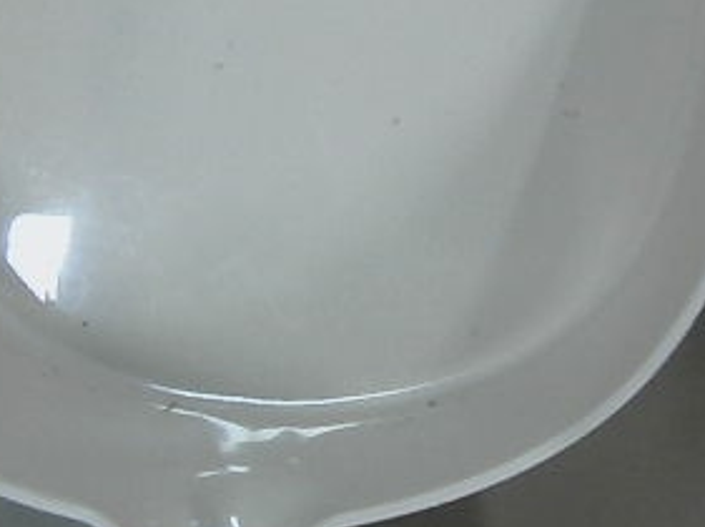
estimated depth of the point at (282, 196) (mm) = 292
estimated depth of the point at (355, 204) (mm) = 290
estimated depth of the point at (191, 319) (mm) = 298
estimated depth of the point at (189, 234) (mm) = 296
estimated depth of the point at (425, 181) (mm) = 287
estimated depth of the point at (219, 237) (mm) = 295
